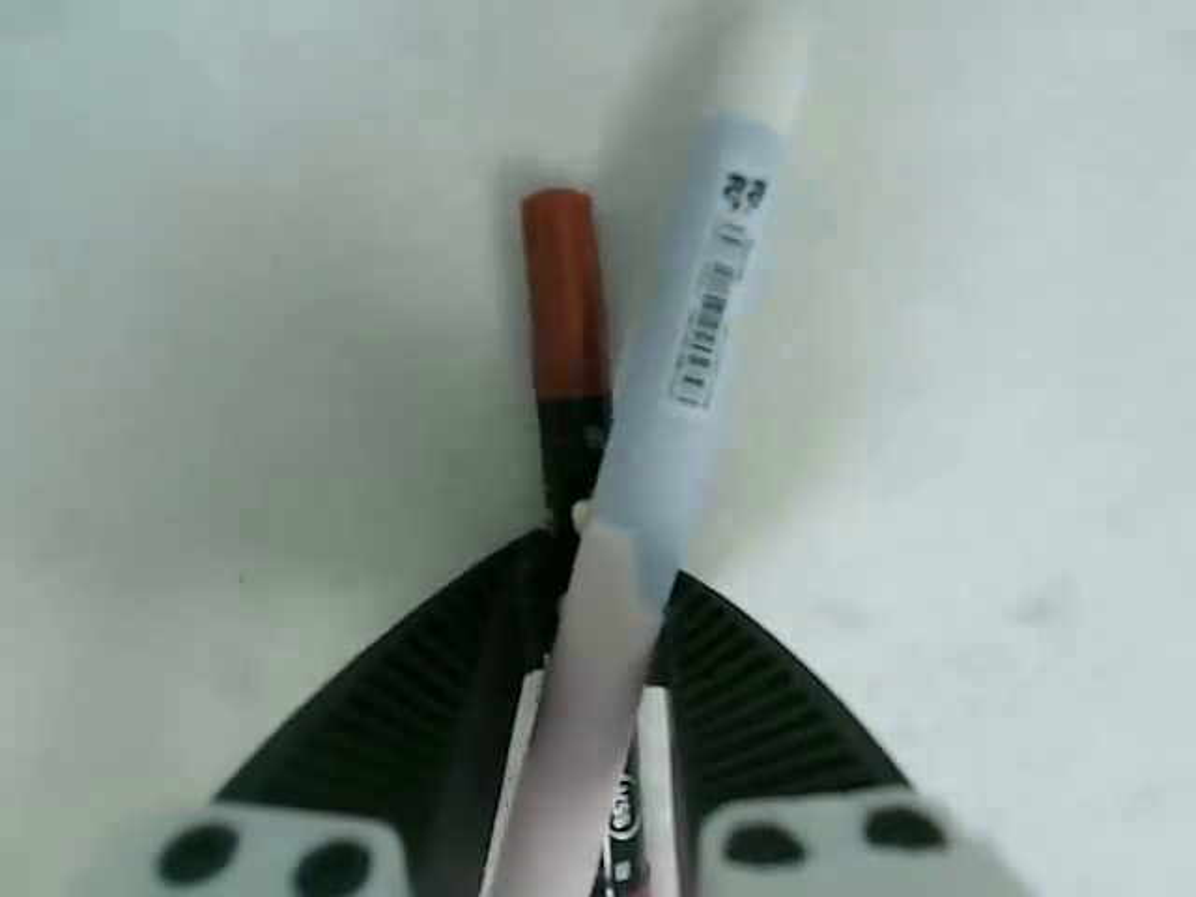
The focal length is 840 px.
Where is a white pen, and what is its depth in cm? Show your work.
Position in the image: (669, 393)
Edges: (609, 439), (714, 466)
Span in the image = √((714 - 609)² + (466 - 439)²) = 108 px
Physical span ≈ 1.4 cm
Depth = focal length · physical span / span in the image = 840 · 1.4 / 108 = 10.9 cm
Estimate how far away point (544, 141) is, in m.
0.11
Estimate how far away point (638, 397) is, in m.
0.11
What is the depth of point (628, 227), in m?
0.12
